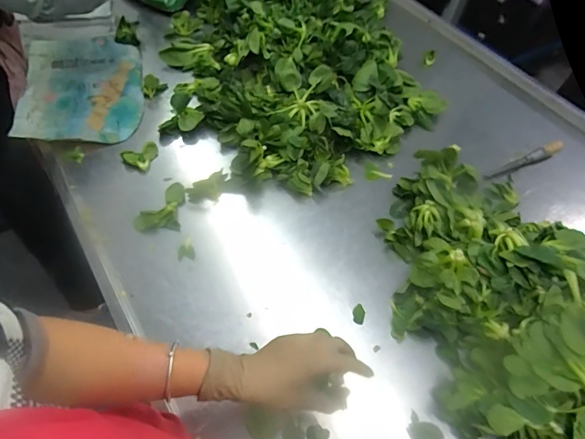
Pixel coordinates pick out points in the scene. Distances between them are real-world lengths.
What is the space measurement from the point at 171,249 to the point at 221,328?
6.50 inches

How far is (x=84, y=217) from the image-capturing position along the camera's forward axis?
67.0cm

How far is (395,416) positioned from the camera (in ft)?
1.73

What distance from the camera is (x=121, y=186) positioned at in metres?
0.72

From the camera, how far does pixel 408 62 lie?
102.0 centimetres

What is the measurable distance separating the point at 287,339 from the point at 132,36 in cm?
86.2

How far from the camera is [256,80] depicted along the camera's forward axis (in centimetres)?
79.3

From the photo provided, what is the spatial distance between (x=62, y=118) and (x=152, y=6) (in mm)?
475

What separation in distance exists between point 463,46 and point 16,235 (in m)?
1.56

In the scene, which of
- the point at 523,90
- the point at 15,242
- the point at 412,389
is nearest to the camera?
the point at 412,389

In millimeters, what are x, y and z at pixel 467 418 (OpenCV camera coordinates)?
(218, 248, 478)

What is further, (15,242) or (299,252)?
(15,242)

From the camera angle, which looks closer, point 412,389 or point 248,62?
point 412,389

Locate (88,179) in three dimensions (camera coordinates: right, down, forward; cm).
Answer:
(-38.9, -7.6, 72.3)

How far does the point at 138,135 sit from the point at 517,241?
715 millimetres

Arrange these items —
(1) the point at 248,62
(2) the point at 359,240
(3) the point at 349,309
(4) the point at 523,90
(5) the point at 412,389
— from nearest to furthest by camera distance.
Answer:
(5) the point at 412,389 < (3) the point at 349,309 < (2) the point at 359,240 < (1) the point at 248,62 < (4) the point at 523,90

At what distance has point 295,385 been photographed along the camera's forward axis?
0.43 metres

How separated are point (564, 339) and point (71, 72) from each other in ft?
3.46

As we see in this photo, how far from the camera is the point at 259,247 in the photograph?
2.162 feet

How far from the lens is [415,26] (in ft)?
3.50

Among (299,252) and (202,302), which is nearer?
(202,302)

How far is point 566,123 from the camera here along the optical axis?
2.952 ft

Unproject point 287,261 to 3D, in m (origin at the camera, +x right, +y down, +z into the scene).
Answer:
(-0.008, 0.071, 0.647)
